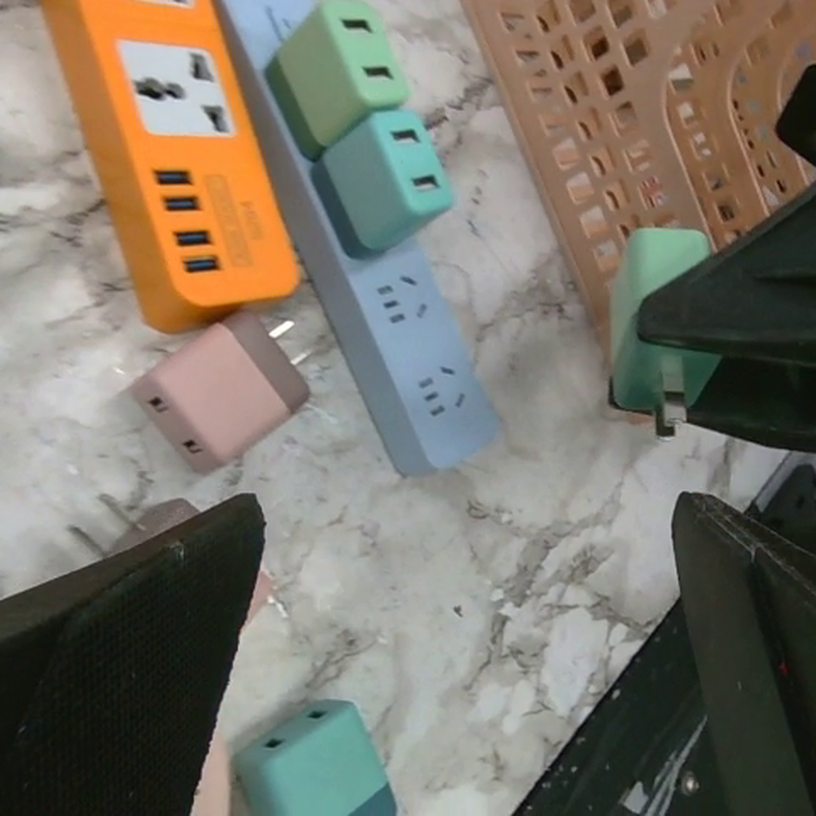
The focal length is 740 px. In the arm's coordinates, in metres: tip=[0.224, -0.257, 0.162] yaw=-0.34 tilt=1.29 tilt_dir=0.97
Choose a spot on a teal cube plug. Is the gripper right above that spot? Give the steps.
Teal cube plug: at (308, 769)
Going straight down, the gripper lands at: (184, 571)
Gap right in the image ≈ 0.041 m
Gap up in the image ≈ -0.064 m
Image right, in the arm's axes = (cos(yaw), sin(yaw)) = (cos(-0.34), sin(-0.34)) = (0.943, -0.333)
Image up, in the arm's axes = (-sin(yaw), cos(yaw)) = (0.333, 0.943)
Move = gap right × image right + gap up × image up = 0.041 × (0.943, -0.333) + (-0.064) × (0.333, 0.943) = (0.017, -0.074) m
Goal = tip + move = (0.224, -0.257) + (0.017, -0.074) = (0.241, -0.331) m
Distance to move = √(0.017² + (-0.074)²) = 0.076 m
Lined up (within 0.02 m)? 0.076 ≥ 0.02, so no
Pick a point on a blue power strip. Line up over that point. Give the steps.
Blue power strip: at (388, 313)
Going straight down, the gripper lands at: (184, 571)
Gap right in the image ≈ 0.058 m
Gap up in the image ≈ 0.108 m
Image right, in the arm's axes = (cos(yaw), sin(yaw)) = (cos(-0.34), sin(-0.34)) = (0.943, -0.333)
Image up, in the arm's axes = (-sin(yaw), cos(yaw)) = (0.333, 0.943)
Move = gap right × image right + gap up × image up = 0.058 × (0.943, -0.333) + 0.108 × (0.333, 0.943) = (0.091, 0.083) m
Goal = tip + move = (0.224, -0.257) + (0.091, 0.083) = (0.315, -0.174) m
Distance to move = √(0.091² + 0.083²) = 0.123 m
Already lined up (within 0.02 m)? 0.123 ≥ 0.02, so no
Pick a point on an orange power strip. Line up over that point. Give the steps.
Orange power strip: at (148, 68)
Going straight down, the gripper lands at: (184, 571)
Gap right in the image ≈ -0.047 m
Gap up in the image ≈ 0.165 m
Image right, in the arm's axes = (cos(yaw), sin(yaw)) = (cos(-0.34), sin(-0.34)) = (0.943, -0.333)
Image up, in the arm's axes = (-sin(yaw), cos(yaw)) = (0.333, 0.943)
Move = gap right × image right + gap up × image up = -0.047 × (0.943, -0.333) + 0.165 × (0.333, 0.943) = (0.011, 0.171) m
Goal = tip + move = (0.224, -0.257) + (0.011, 0.171) = (0.235, -0.086) m
Distance to move = √(0.011² + 0.171²) = 0.171 m
Already lined up (within 0.02 m)? 0.171 ≥ 0.02, so no
